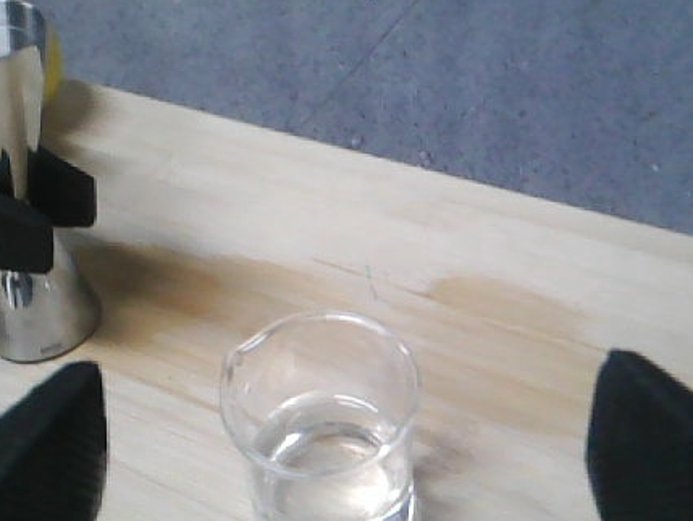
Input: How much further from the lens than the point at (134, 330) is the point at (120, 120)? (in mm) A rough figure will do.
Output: 103
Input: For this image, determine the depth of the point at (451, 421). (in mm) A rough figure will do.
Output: 259
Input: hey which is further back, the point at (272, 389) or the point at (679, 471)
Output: point at (272, 389)
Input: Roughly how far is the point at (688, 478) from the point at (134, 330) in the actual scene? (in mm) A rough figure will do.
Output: 236
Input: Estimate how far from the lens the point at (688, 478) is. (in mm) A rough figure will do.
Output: 89
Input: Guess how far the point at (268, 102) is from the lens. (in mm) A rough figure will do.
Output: 437
